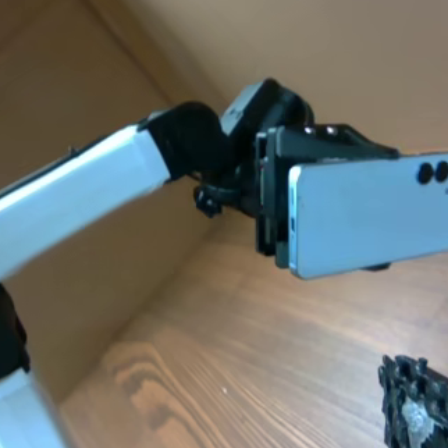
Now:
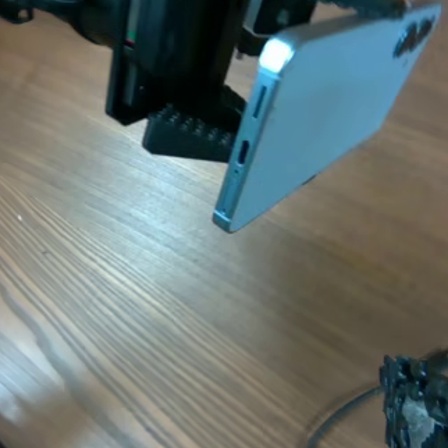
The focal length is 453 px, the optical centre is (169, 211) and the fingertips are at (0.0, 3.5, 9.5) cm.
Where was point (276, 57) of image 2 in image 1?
[294, 175]
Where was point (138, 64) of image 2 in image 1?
[269, 216]
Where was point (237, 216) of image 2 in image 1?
[301, 265]
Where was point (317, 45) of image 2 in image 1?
[321, 168]
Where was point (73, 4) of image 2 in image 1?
[234, 194]
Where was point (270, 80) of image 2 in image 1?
[294, 185]
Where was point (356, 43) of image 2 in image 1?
[363, 172]
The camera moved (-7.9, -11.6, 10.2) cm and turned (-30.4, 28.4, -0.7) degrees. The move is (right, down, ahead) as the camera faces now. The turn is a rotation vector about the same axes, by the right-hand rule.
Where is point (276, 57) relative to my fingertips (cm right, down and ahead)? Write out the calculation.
Match in image 1: (294, 175)
Lens distortion: small
Without the rotation = (294, 175) rotated by (30.4, -28.4, 0.7) degrees = (63, -108)
Parallax in x = 63 − 276 = -213 px
Pixels from centre = 63 − 169 = -106 px
Depth = (focal length × move right − pixels from centre × move ahead) ÷ parallax = (453 × (-7.9) − (-106) × 10.2) ÷ (-213) = (-3578.7 − (-1081.2)) ÷ (-213) = -2497.5 ÷ (-213) = 11.7 cm
Right of the camera = (x − centre x) × depth ÷ focal length = (276 − 169) × 11.7 ÷ 453 = 2.8 cm
Down from the camera = (y − centre y) × depth ÷ focal length = (57 − 211) × 11.7 ÷ 453 = -4.0 cm
Offset = (right, down, depth) − fingertips = (2.8, -4.0, 11.7) − (0.0, 3.5, 9.5) = (2.8, -7.5, 2.2) cm
Between the fingers? no
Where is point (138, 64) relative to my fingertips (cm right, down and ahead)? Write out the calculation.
Match in image 1: (269, 216)
Lens distortion: small
Without the rotation = (269, 216) rotated by (30.4, -28.4, 0.7) degrees = (33, -56)
Parallax in y = -56 − 64 = -120 px
Pixels from centre = -56 − 211 = -267 px
Depth = (focal length × move down − pixels from centre × move ahead) ÷ parallax = (453 × (-11.6) − (-267) × 10.2) ÷ (-120) = (-5254.8 − (-2723.4)) ÷ (-120) = -2531.4 ÷ (-120) = 21.1 cm
Right of the camera = (x − centre x) × depth ÷ focal length = (138 − 169) × 21.1 ÷ 453 = -1.4 cm
Down from the camera = (y − centre y) × depth ÷ focal length = (64 − 211) × 21.1 ÷ 453 = -6.8 cm
Offset = (right, down, depth) − fingertips = (-1.4, -6.8, 21.1) − (0.0, 3.5, 9.5) = (-1.4, -10.3, 11.6) cm
Between the fingers? no
